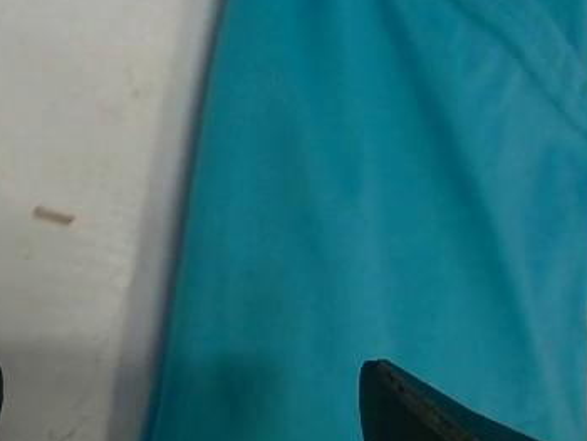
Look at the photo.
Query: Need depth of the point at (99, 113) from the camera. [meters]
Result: Around 0.165 meters
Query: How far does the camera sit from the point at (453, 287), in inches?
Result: Around 9.7 inches
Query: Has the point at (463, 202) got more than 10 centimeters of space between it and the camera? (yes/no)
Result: Yes
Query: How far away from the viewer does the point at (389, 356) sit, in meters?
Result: Around 0.223 meters
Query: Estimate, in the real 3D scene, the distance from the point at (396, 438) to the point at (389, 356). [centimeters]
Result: Around 10.3 centimeters
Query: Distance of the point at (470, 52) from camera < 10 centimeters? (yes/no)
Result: No
